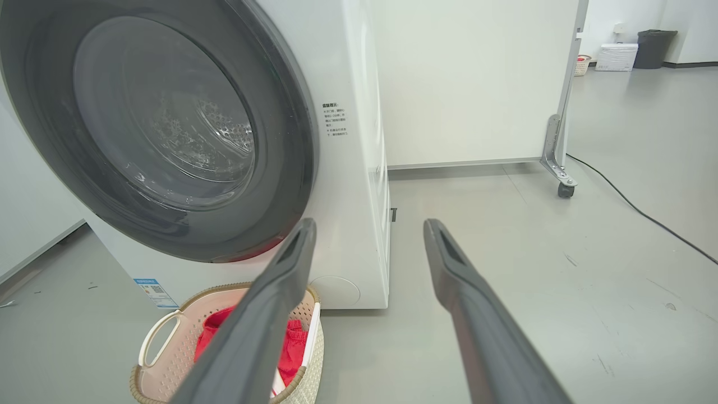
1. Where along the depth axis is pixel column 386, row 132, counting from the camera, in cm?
97 cm.
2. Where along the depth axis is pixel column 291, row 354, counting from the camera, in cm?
49 cm.
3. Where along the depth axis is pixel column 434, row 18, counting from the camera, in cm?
75 cm.
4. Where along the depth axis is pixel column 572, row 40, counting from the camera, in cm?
73 cm.
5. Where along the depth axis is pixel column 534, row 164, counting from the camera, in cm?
106 cm.
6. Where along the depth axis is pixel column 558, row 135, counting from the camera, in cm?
90 cm.
